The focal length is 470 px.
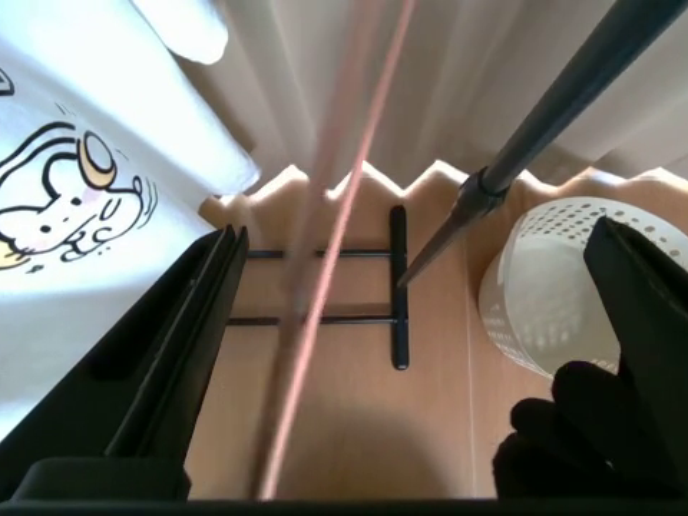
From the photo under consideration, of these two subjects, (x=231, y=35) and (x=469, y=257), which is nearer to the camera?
(x=231, y=35)

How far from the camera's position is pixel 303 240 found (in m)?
1.222

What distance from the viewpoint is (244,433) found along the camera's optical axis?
1.139 m

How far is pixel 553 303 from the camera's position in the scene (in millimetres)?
1172

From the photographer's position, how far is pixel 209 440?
113.8 centimetres

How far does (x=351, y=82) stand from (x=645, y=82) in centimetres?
46.6

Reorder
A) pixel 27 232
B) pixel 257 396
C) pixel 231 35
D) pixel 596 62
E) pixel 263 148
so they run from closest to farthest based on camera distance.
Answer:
pixel 596 62 → pixel 27 232 → pixel 231 35 → pixel 263 148 → pixel 257 396

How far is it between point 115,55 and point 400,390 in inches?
37.08

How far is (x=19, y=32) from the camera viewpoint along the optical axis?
34.6 cm

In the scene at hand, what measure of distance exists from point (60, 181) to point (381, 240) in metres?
0.875

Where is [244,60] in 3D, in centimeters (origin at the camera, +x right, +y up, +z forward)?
(-13.5, 27.1, 65.6)

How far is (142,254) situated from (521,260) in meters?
0.907

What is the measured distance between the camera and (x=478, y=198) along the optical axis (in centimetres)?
35.1

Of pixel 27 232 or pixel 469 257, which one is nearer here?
pixel 27 232

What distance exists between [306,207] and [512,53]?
67.6 cm

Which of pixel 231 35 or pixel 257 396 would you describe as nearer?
pixel 231 35

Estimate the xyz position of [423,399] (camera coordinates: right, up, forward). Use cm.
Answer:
(19.7, -34.6, 114.2)

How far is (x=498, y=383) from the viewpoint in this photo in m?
1.145

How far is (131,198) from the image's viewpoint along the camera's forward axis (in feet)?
1.690

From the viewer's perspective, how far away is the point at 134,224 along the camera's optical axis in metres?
0.546

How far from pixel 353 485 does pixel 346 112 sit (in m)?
0.839

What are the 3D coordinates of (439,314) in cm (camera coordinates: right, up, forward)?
(24.4, -14.3, 118.2)

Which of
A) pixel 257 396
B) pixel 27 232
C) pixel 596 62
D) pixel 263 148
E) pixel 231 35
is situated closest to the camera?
pixel 596 62
